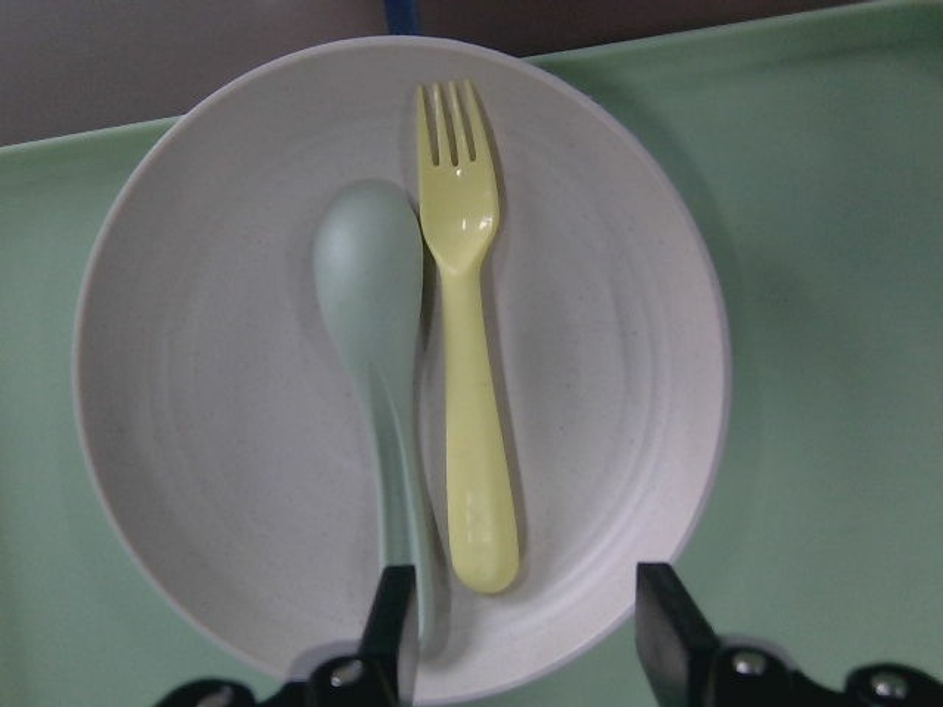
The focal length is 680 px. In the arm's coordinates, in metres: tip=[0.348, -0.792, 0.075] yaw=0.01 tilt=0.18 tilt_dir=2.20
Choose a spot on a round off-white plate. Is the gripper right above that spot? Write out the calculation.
Round off-white plate: at (190, 442)
Spot straight below the gripper: (533, 536)
Error right in the image ≈ -0.116 m
Error up in the image ≈ 0.034 m
Image right, in the arm's axes = (cos(yaw), sin(yaw)) = (cos(0.01), sin(0.01)) = (1.000, 0.010)
Image up, in the arm's axes = (-sin(yaw), cos(yaw)) = (-0.010, 1.000)
Move = error right × image right + error up × image up = -0.116 × (1.000, 0.010) + 0.034 × (-0.010, 1.000) = (-0.116, 0.033) m
New position = tip + move = (0.348, -0.792) + (-0.116, 0.033) = (0.232, -0.759) m
Length of the move = √((-0.116)² + 0.033²) = 0.121 m
Lined up (within 0.02 m)? 0.121 ≥ 0.02, so no
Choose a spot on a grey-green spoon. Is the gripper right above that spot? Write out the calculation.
Grey-green spoon: at (372, 317)
Spot straight below the gripper: (533, 536)
Error right in the image ≈ -0.048 m
Error up in the image ≈ 0.073 m
Image right, in the arm's axes = (cos(yaw), sin(yaw)) = (cos(0.01), sin(0.01)) = (1.000, 0.010)
Image up, in the arm's axes = (-sin(yaw), cos(yaw)) = (-0.010, 1.000)
Move = error right × image right + error up × image up = -0.048 × (1.000, 0.010) + 0.073 × (-0.010, 1.000) = (-0.049, 0.073) m
New position = tip + move = (0.348, -0.792) + (-0.049, 0.073) = (0.299, -0.719) m
Length of the move = √((-0.049)² + 0.073²) = 0.088 m
Lined up (within 0.02 m)? 0.088 ≥ 0.02, so no
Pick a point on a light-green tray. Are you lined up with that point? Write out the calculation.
Light-green tray: at (825, 221)
Spot straight below the gripper: (533, 536)
Error right in the image ≈ 0.095 m
Error up in the image ≈ 0.100 m
Image right, in the arm's axes = (cos(yaw), sin(yaw)) = (cos(0.01), sin(0.01)) = (1.000, 0.010)
Image up, in the arm's axes = (-sin(yaw), cos(yaw)) = (-0.010, 1.000)
Move = error right × image right + error up × image up = 0.095 × (1.000, 0.010) + 0.100 × (-0.010, 1.000) = (0.094, 0.101) m
New position = tip + move = (0.348, -0.792) + (0.094, 0.101) = (0.442, -0.691) m
Length of the move = √(0.094² + 0.101²) = 0.138 m
Lined up (within 0.02 m)? 0.138 ≥ 0.02, so no
